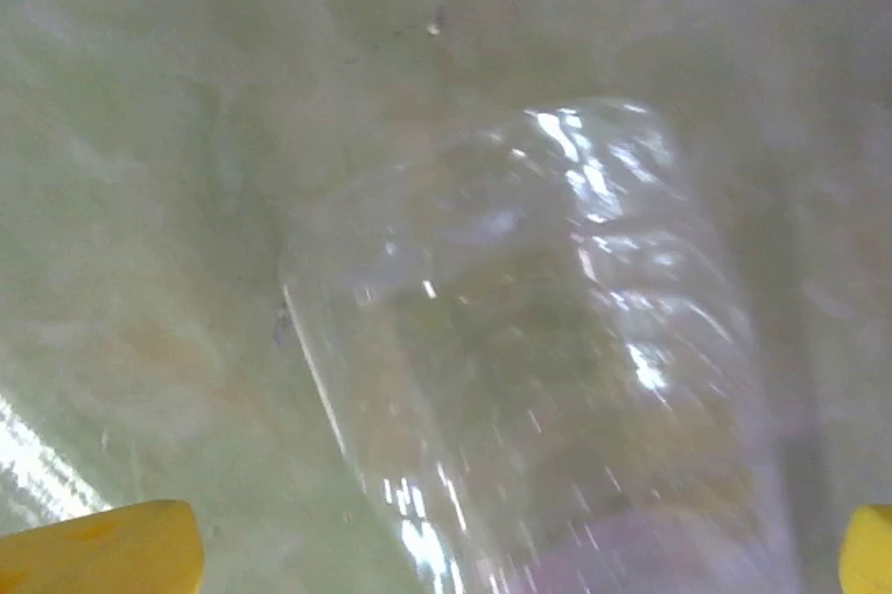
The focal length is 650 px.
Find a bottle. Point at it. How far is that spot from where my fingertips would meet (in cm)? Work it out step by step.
Where the fingertips would meet: at (519, 496), depth ≈ 9.5 cm
Bottle: at (520, 320), depth ≈ 13.8 cm
Forward = object depth − fingertip depth = 13.8 − 9.5 = 4.3 cm
Right of the fingertips ≈ 0.1 cm
Down from the fingertips ≈ -2.4 cm
Distance = √(forward² + right² + down²) = √(4.3² + 0.1² + (-2.4)²) = 4.9 cm
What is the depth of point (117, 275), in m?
0.11
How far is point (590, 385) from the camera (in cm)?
15.0
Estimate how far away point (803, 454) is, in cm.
17.9
